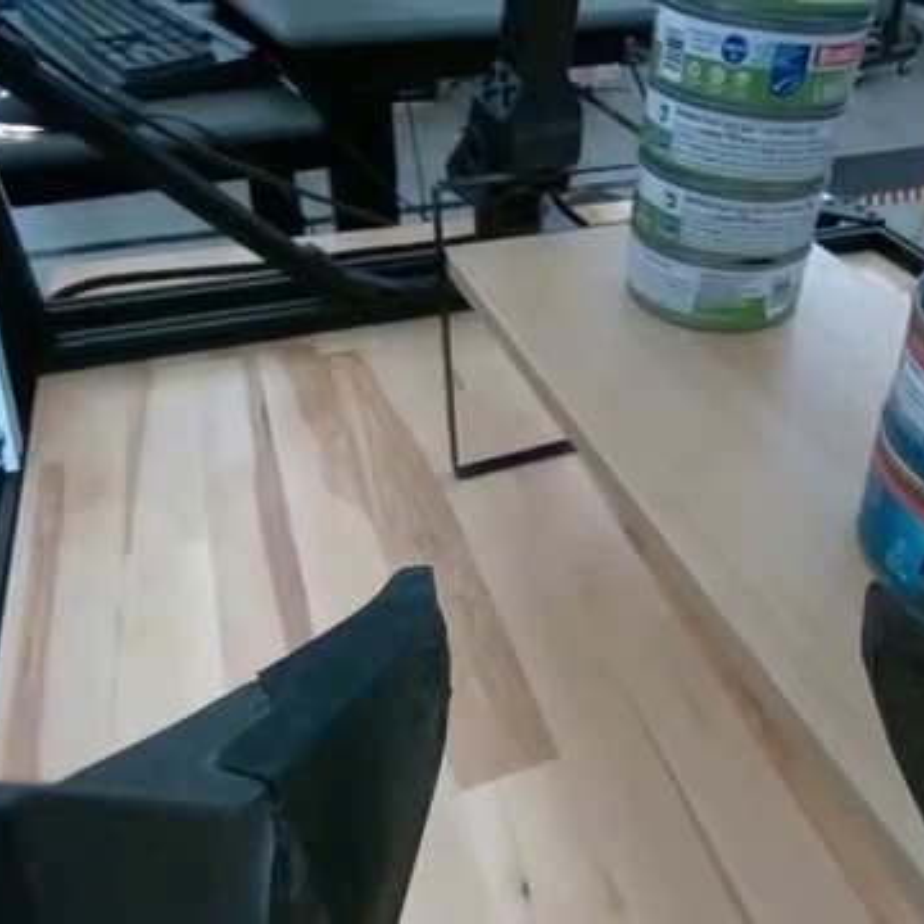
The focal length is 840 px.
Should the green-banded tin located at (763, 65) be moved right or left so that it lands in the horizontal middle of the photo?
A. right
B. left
B.
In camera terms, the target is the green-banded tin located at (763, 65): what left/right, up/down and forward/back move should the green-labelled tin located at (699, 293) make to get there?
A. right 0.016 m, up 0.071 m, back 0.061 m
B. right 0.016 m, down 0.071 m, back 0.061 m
A.
